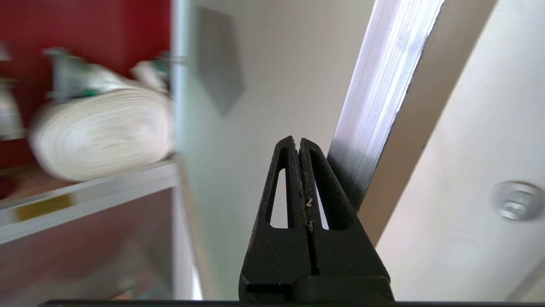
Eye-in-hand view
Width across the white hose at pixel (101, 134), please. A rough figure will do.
19 cm

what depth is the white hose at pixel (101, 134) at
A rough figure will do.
62 cm

